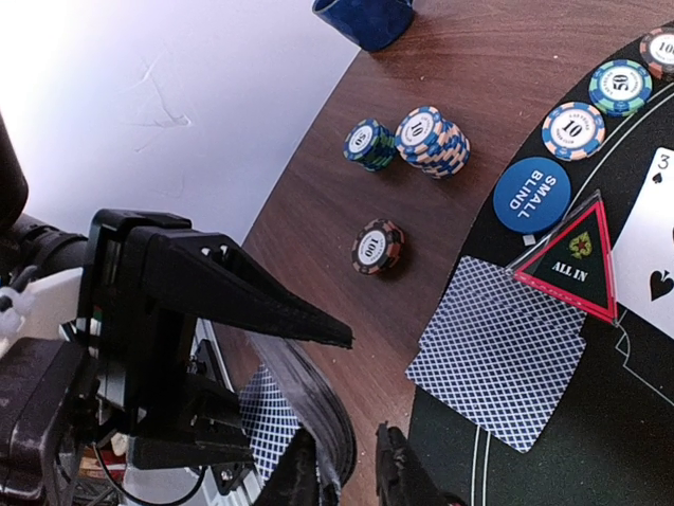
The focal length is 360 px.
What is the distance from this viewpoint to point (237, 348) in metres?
0.383

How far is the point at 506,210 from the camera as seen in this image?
19.3 cm

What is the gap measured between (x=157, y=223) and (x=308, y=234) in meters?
0.225

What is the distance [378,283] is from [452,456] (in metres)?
0.132

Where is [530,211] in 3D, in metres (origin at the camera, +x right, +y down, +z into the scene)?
(0.108, -0.023, 0.181)

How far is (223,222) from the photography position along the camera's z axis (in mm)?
511

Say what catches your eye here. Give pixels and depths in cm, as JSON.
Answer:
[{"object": "blue cup", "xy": [364, 15], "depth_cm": 32.2}, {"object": "red triangle marker", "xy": [569, 265], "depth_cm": 15.6}, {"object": "blue disc", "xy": [530, 195], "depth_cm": 18.3}]

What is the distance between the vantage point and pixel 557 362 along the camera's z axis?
0.480ft

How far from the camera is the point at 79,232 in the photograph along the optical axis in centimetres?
41.9

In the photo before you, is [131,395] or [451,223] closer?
[131,395]

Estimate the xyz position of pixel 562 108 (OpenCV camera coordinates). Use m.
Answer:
(0.136, -0.087, 0.176)

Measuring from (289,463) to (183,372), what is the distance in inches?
4.65

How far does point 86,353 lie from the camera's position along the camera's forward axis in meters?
0.079

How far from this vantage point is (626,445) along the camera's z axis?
0.106 m

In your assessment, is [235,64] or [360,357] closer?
[360,357]

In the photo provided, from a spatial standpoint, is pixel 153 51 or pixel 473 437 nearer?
pixel 473 437

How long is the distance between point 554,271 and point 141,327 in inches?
7.42

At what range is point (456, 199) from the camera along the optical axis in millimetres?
231
